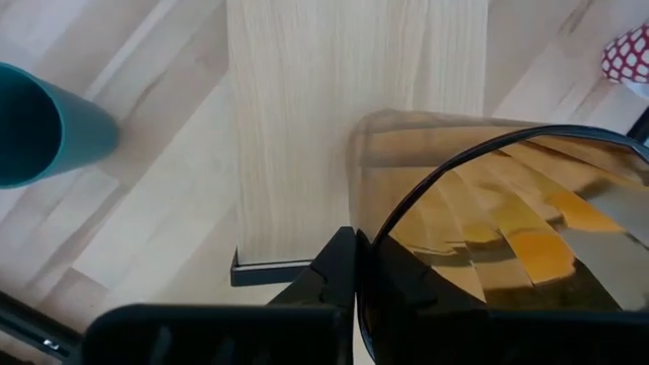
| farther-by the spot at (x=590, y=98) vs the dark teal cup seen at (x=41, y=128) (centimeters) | 13.3 |
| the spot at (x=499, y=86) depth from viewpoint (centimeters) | 42.5 |
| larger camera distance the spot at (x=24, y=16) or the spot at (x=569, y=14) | spot at (x=569, y=14) |
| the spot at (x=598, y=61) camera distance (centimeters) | 44.7 |
